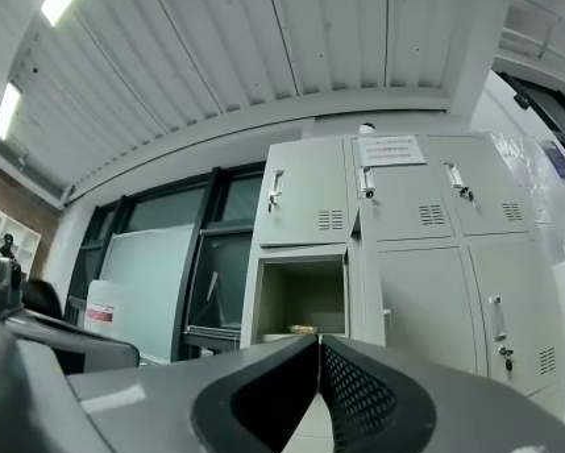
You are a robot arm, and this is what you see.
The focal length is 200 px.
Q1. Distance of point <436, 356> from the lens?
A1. 12 inches, roughly.

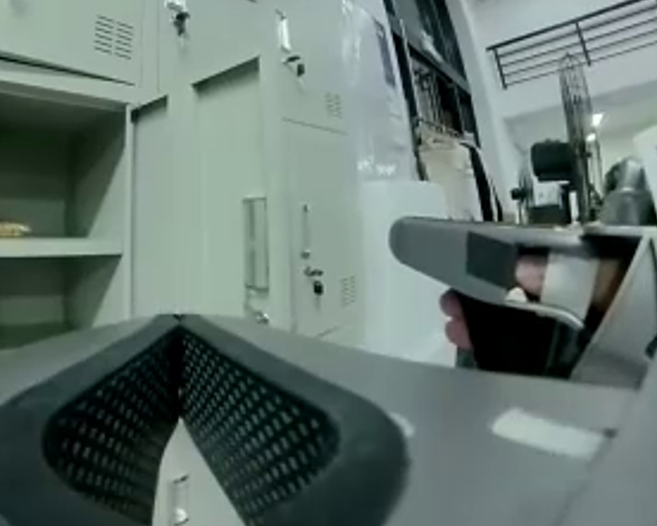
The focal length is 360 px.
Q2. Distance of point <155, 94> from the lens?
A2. 18 inches, roughly.

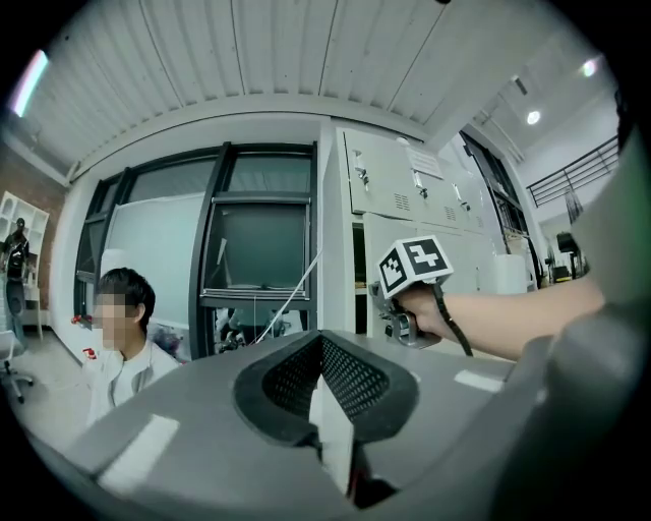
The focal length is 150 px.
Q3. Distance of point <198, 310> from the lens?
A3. 37 inches, roughly.

